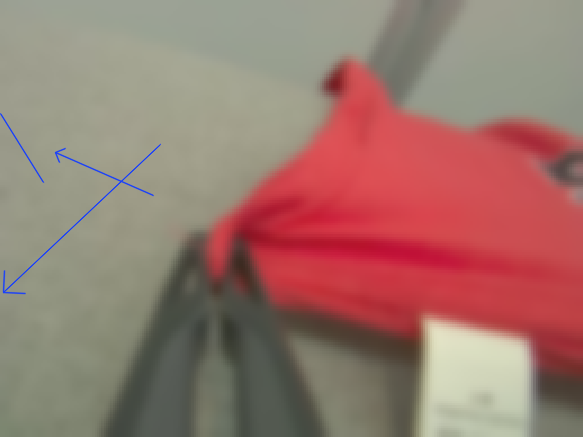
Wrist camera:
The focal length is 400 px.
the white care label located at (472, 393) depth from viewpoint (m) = 0.109
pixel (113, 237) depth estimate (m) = 0.117
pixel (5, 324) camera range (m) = 0.088
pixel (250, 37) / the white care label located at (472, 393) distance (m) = 0.517
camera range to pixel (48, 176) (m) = 0.126
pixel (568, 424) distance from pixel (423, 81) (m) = 0.515
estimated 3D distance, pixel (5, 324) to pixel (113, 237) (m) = 0.040
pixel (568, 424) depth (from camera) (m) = 0.129
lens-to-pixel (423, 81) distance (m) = 0.575
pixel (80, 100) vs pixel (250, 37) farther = pixel (250, 37)
